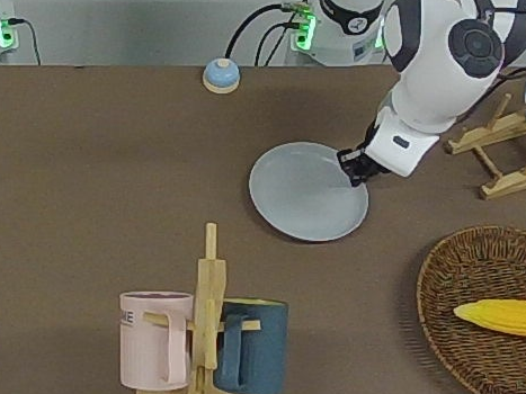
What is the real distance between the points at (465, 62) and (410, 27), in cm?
9.4
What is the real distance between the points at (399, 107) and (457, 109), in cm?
7.4
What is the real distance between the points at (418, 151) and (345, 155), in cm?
13.8
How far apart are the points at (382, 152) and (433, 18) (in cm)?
17.4
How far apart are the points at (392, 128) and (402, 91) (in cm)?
5.0
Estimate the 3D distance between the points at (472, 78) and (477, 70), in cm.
1.0
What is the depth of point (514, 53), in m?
0.872
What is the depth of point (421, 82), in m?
0.827
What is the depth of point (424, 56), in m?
0.824
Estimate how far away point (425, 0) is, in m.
0.846
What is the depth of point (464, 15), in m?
0.812
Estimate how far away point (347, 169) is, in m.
1.020
